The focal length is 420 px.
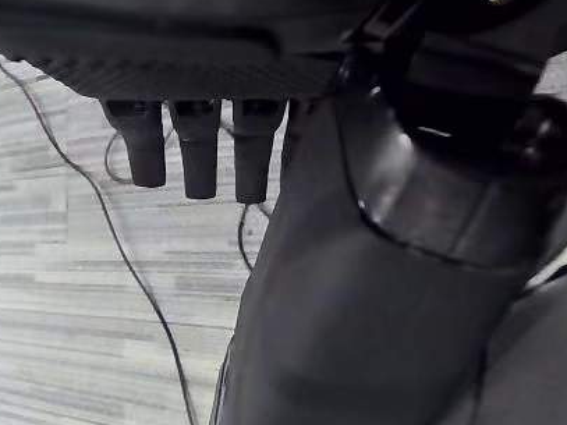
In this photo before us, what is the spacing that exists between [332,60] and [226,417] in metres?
0.10

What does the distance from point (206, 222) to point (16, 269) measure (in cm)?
47.1

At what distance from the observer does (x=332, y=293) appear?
0.07 m

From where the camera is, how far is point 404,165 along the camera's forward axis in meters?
0.06

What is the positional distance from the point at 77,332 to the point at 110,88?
31.71 inches

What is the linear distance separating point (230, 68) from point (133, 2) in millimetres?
21

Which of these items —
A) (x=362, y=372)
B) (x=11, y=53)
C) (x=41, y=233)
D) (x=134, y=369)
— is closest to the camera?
(x=11, y=53)

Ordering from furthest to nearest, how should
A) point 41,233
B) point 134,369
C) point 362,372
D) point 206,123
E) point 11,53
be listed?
point 41,233 → point 134,369 → point 206,123 → point 362,372 → point 11,53

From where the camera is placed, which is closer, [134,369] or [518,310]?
[518,310]

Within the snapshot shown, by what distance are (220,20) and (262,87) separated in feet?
0.08

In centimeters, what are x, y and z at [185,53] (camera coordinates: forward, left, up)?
(6.1, 1.4, 2.3)

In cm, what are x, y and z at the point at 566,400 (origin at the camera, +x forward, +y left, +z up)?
(7.4, -4.7, -3.1)

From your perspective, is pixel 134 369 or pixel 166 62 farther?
pixel 134 369

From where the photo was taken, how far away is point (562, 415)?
72mm

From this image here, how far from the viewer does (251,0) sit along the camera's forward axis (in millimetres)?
51

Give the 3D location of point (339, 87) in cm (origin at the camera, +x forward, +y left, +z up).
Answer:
(6.6, -0.8, 1.9)

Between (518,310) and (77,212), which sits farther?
(77,212)

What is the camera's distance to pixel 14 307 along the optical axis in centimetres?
81.9

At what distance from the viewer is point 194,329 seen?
26.13 inches

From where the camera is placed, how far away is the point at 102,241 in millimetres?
742

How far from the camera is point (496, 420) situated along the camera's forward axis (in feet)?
0.27

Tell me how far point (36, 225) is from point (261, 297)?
87.0 centimetres

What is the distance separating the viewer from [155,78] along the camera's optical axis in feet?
0.24
